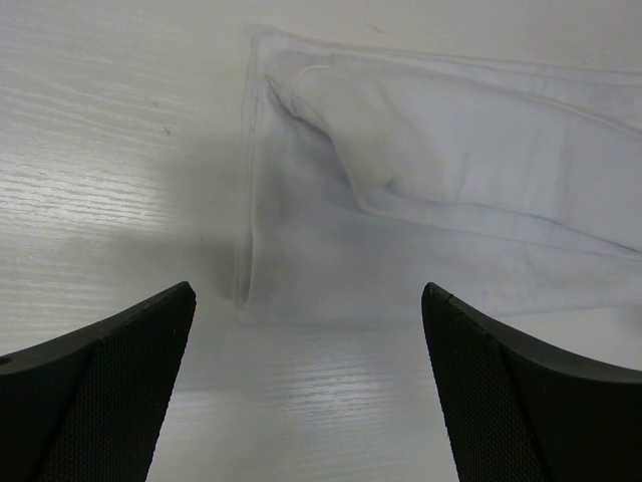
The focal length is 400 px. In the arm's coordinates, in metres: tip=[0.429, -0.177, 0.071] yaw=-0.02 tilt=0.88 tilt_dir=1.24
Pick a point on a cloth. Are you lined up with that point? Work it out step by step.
Cloth: at (479, 178)
Going straight down, the gripper lands at: (271, 270)
Error right in the picture: about 0.124 m
Error up in the picture: about 0.051 m
Picture right, in the arm's axes = (cos(yaw), sin(yaw)) = (cos(-0.02), sin(-0.02)) = (1.000, -0.020)
Picture up, in the arm's axes = (-sin(yaw), cos(yaw)) = (0.020, 1.000)
Move = error right * picture right + error up * picture up = 0.124 * (1.000, -0.020) + 0.051 * (0.020, 1.000) = (0.125, 0.049) m
New position = tip + move = (0.429, -0.177) + (0.125, 0.049) = (0.554, -0.128) m
Length of the move = sqrt(0.125^2 + 0.049^2) = 0.134 m
Lined up (within 0.02 m)? 0.134 >= 0.02, so no
